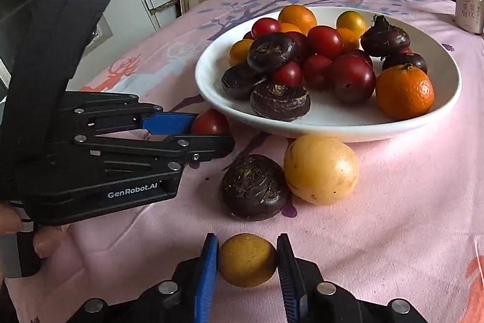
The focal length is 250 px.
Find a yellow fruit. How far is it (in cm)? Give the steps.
Position in the image: (322, 167)
Endpoints: (316, 204), (326, 136)
Size in pixels = √((326 − 316)² + (204 − 136)²) = 69 px
Physical size ≈ 3.7 cm
Depth = focal length × physical size ÷ size in pixels = 250 × 3.7 ÷ 69 = 13.4 cm
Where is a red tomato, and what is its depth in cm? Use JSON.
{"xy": [324, 38], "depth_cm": 18.6}
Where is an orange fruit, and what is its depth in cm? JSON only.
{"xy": [403, 88], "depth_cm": 13.8}
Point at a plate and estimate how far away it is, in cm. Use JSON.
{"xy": [328, 117], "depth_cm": 18.1}
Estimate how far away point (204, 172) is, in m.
0.186
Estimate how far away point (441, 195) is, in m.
0.127
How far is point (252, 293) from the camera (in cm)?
12.1
